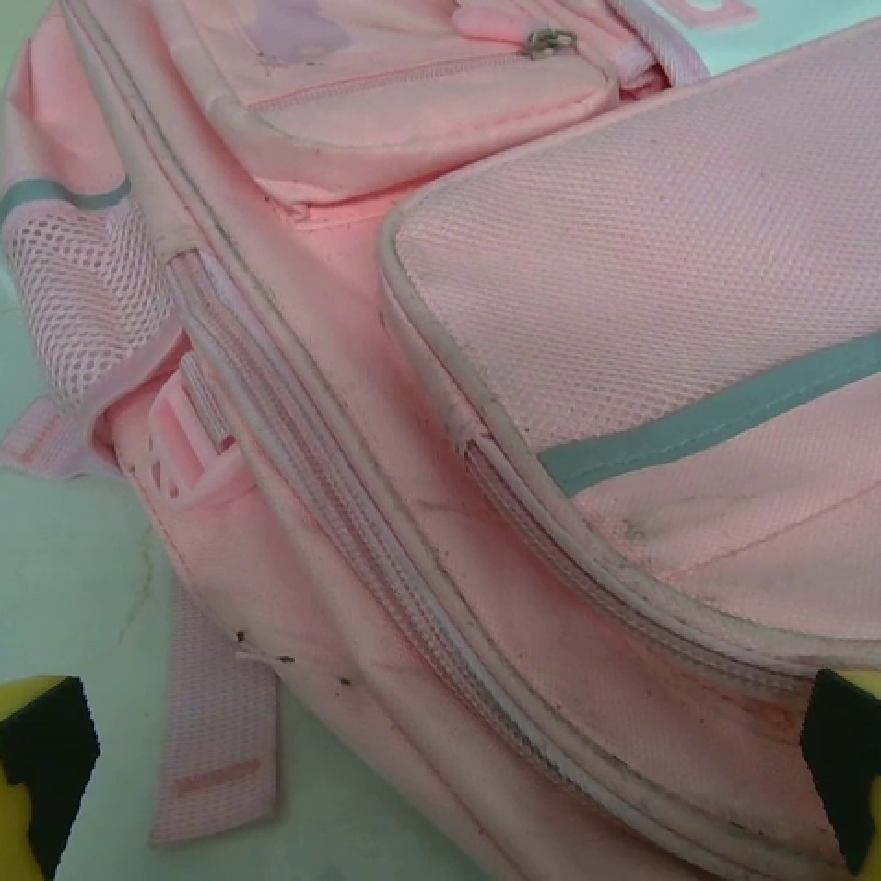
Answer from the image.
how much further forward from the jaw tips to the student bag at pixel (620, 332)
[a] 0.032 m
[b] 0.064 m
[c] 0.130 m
[b] 0.064 m
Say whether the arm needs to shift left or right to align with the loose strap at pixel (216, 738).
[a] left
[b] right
[a] left
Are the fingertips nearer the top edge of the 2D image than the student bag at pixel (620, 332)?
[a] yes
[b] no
[b] no
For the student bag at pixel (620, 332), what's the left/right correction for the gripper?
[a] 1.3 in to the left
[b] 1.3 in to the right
[b] 1.3 in to the right
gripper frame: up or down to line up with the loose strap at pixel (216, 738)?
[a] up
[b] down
[b] down
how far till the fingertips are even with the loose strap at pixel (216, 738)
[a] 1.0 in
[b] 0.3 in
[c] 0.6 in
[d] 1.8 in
[d] 1.8 in
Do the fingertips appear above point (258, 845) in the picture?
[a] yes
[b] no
[a] yes
